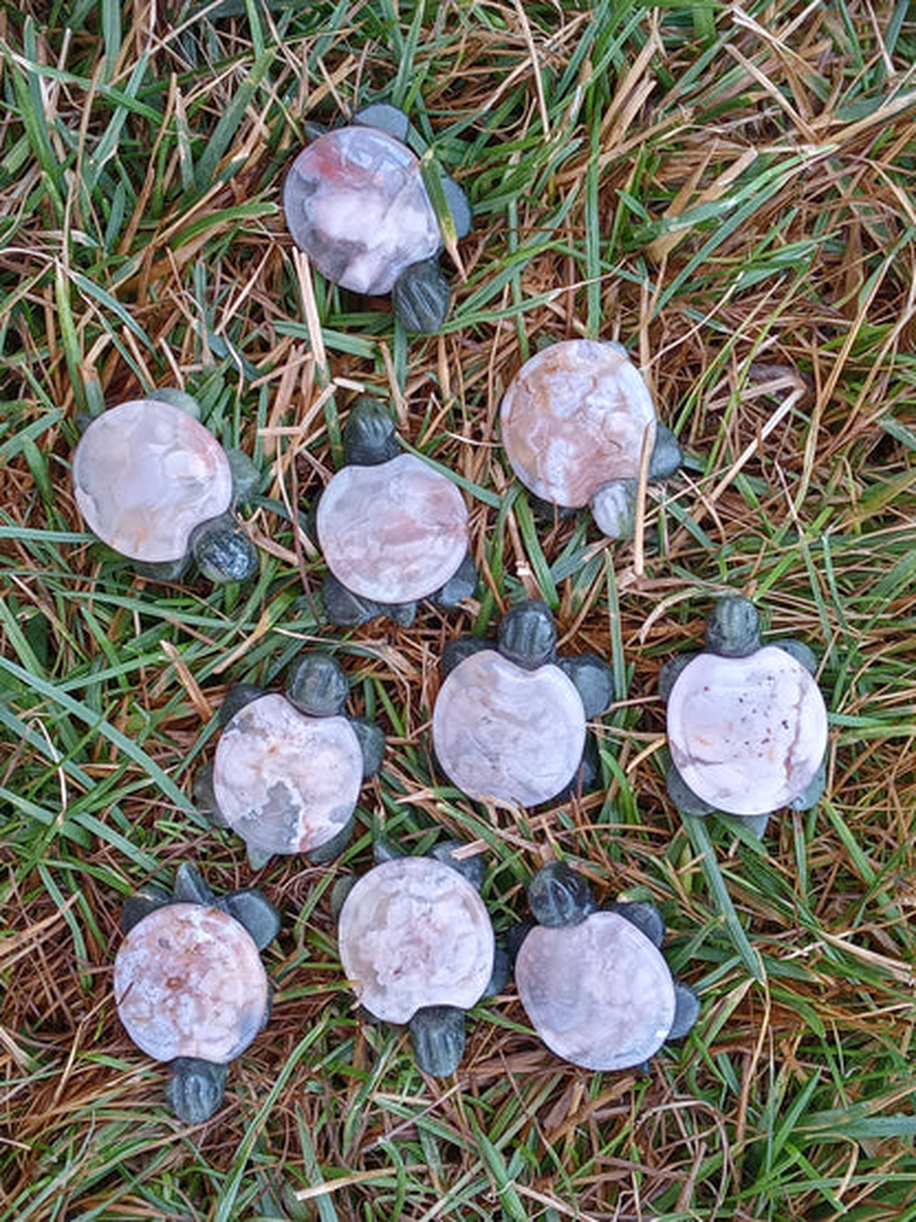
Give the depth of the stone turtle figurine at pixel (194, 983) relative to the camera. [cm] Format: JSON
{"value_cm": 35.3}
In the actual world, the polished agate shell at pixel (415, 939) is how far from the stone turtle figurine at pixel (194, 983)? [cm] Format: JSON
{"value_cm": 4.4}
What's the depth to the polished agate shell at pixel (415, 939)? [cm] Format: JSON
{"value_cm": 35.4}
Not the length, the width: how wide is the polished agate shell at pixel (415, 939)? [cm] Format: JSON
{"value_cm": 3.0}
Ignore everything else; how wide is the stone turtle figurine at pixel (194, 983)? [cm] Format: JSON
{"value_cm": 3.0}
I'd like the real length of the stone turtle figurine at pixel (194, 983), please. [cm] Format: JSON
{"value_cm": 5.0}
